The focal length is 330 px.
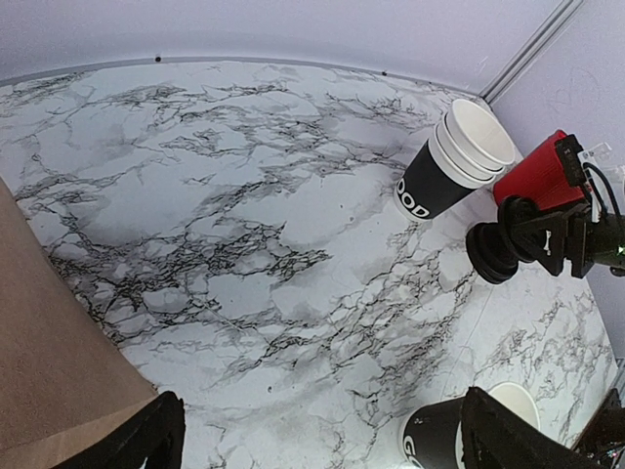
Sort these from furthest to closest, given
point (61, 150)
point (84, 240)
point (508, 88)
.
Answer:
point (508, 88) > point (61, 150) > point (84, 240)

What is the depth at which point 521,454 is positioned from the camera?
0.056 meters

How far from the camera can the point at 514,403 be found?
20.9 centimetres

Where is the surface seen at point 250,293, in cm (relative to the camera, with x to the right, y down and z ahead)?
(-6.0, 4.7, 28.7)

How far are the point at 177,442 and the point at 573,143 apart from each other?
0.398 meters

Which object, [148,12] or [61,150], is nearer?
[61,150]

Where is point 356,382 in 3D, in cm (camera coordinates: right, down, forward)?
(3.5, 12.9, 28.3)

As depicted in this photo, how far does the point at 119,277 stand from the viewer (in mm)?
249

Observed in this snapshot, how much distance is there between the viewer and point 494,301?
0.390 metres

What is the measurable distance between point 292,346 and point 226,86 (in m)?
0.334

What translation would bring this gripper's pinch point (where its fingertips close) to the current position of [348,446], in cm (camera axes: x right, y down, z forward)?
(2.5, 12.7, 15.9)

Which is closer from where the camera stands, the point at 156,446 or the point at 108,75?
the point at 156,446

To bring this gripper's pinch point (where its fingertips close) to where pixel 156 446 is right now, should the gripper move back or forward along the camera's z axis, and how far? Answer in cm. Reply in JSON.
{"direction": "back", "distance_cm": 1.8}

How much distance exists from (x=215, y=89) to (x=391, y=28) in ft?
1.089

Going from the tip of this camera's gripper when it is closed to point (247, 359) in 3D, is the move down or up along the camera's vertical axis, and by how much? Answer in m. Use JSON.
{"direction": "down", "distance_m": 0.045}

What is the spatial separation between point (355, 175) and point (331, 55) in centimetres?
27.2

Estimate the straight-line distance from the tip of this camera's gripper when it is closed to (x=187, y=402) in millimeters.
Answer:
185

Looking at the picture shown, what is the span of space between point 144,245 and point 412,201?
289 mm

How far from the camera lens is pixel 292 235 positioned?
0.329 metres

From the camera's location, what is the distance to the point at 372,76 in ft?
1.739

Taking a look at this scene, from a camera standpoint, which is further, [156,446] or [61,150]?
[61,150]

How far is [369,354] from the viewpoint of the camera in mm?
300

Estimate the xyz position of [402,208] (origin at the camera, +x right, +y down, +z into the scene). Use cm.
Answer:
(10.2, -3.9, 39.0)

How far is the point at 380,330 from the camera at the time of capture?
0.314 metres

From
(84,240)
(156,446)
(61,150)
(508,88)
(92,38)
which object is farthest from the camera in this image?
(508,88)

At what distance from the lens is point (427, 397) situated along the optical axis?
298mm

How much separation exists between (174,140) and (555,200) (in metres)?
0.527
